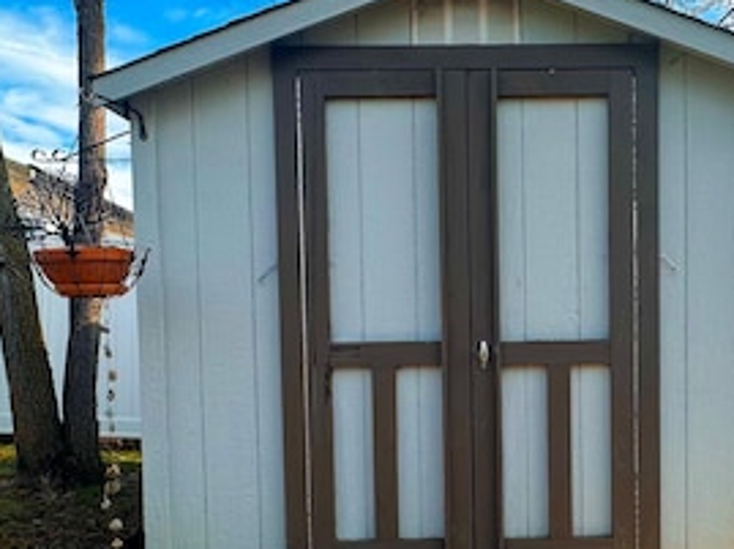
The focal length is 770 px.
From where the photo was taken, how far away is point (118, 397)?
796 centimetres

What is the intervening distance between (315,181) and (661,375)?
1.93 meters

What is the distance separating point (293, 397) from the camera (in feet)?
12.4

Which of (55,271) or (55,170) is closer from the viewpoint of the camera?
(55,271)

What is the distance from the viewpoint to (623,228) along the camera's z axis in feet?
11.8

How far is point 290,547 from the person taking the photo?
3750 millimetres

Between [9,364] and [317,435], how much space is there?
2.90m

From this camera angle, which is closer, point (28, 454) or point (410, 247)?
point (410, 247)

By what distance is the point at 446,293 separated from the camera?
3.70 meters

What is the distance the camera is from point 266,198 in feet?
12.8

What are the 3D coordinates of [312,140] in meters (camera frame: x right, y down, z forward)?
(-0.23, -0.61, 3.84)

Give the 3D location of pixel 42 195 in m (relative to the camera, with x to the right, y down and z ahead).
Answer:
(-2.91, -0.67, 7.83)

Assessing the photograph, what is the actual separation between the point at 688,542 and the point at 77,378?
14.0ft

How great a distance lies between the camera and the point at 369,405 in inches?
148

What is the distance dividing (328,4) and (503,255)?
4.62ft

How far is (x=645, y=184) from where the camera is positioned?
3599mm

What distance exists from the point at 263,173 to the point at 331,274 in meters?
0.58

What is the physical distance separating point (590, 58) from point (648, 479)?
2.06m

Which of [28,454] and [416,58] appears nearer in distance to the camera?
[416,58]

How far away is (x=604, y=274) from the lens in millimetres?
3631

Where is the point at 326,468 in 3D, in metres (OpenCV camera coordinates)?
(-0.18, 0.96, 3.74)
